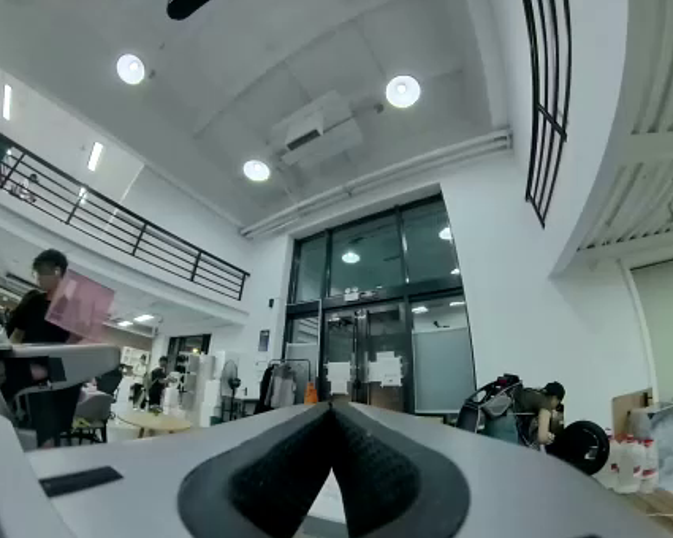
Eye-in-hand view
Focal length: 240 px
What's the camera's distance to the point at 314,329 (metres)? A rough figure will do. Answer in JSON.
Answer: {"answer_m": 4.7}
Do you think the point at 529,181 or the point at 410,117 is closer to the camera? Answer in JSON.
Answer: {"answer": "point at 529,181"}
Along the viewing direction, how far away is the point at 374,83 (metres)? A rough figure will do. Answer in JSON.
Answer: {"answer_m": 3.8}
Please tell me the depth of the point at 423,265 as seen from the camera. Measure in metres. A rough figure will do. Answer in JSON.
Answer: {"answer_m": 4.1}
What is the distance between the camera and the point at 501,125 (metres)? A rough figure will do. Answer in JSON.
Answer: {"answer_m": 3.4}
